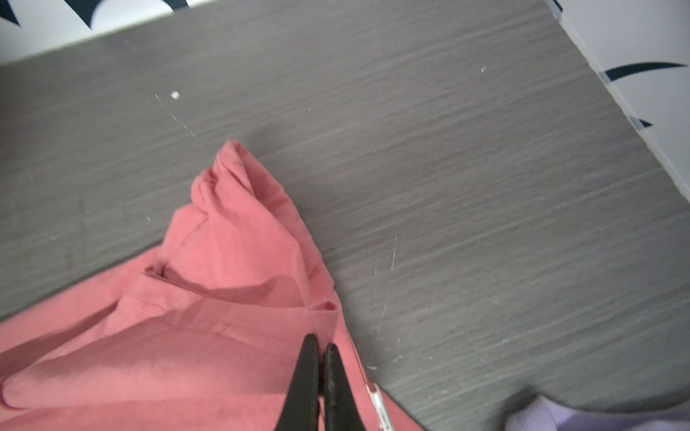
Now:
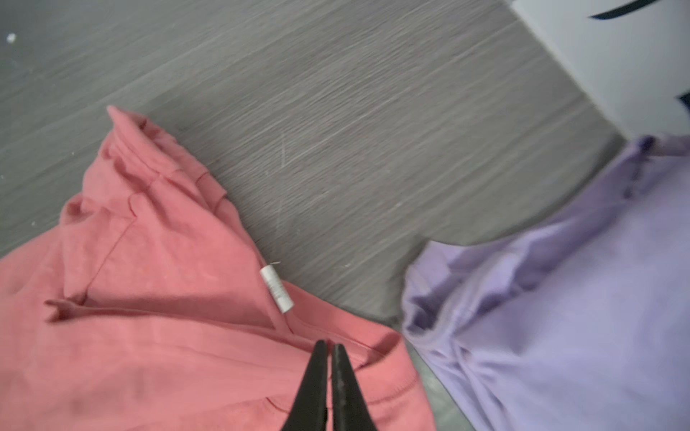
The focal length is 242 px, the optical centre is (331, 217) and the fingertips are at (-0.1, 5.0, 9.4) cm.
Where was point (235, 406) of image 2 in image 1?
out of view
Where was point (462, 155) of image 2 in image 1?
[581, 304]
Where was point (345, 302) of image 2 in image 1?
[437, 430]
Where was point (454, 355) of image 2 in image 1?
out of view
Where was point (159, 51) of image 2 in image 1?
[293, 131]
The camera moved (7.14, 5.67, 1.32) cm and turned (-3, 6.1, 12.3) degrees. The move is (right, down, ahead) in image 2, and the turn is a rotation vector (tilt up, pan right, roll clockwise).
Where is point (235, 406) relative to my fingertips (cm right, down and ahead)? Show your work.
Match in image 1: out of view, so can't triangulate
Depth ≈ 14.6 cm
Right of the camera ≈ -5.8 cm
Down from the camera ≈ 10.7 cm
From the fingertips = (right, down, depth) - fingertips = (-5.8, 10.7, 14.6) - (-0.1, 5.0, 9.4) = (-5.7, 5.7, 5.2) cm
Is that point where the fingertips would close? no
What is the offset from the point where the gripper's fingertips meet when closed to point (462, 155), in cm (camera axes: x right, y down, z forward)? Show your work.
Match in image 1: (581, 304)
Lens distortion: small, but non-square pixels can throw off triangulation
Depth ≈ 18.7 cm
Right of the camera ≈ 10.2 cm
Down from the camera ≈ -4.5 cm
From the fingertips = (right, down, depth) - fingertips = (10.2, -4.5, 18.7) - (-0.1, 5.0, 9.4) = (10.3, -9.5, 9.3) cm
Is that point where the fingertips would close? no
